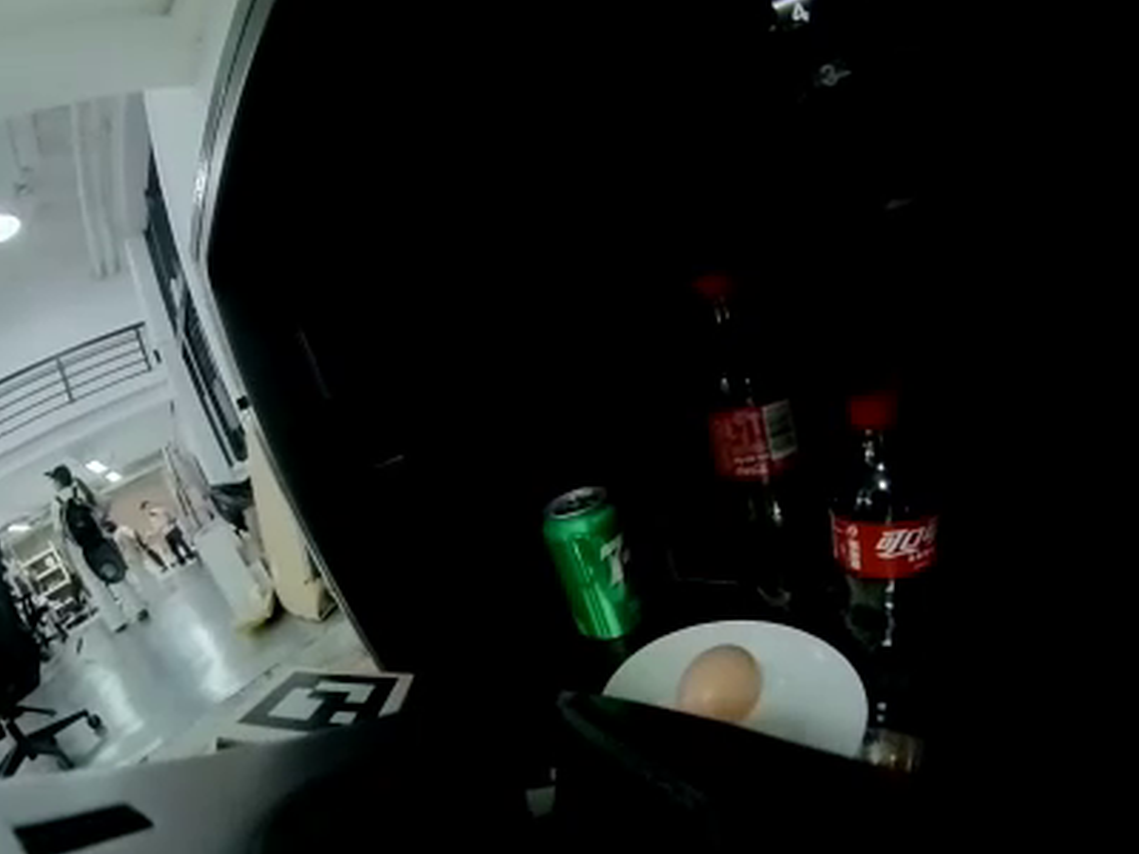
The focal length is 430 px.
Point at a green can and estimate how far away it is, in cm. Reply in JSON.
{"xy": [585, 542], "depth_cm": 29.2}
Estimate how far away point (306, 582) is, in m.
1.548
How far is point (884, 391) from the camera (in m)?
0.168
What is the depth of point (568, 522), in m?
0.296
